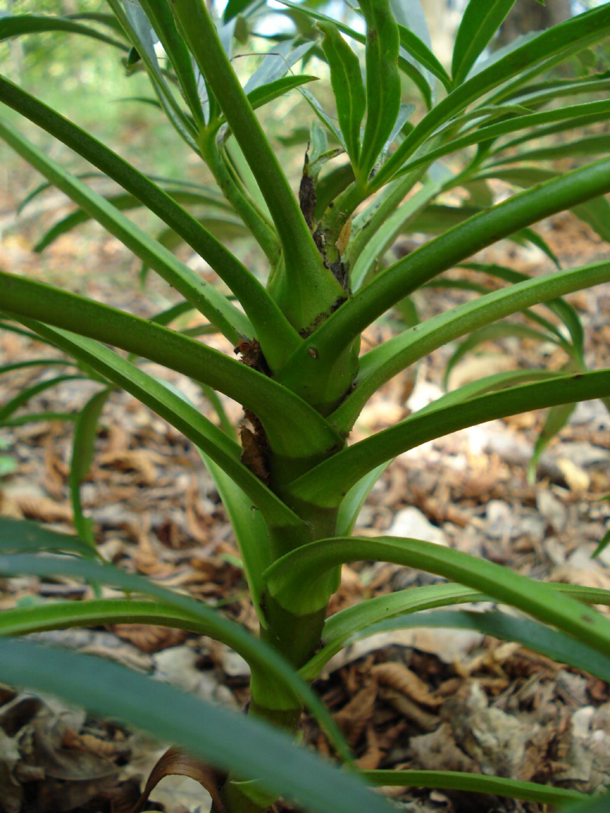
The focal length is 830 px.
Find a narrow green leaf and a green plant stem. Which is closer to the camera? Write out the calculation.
Narrow green leaf: pixel (176, 418), depth ≈ 26.6 cm
Green plant stem: pixel (238, 197), depth ≈ 29.2 cm
Comparison: 26.6 < 29.2
Closer: narrow green leaf
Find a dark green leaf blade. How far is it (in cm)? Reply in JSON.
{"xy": [476, 785], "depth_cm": 28.6}
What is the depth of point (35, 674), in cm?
16.5
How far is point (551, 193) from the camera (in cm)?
23.0
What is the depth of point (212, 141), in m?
0.29
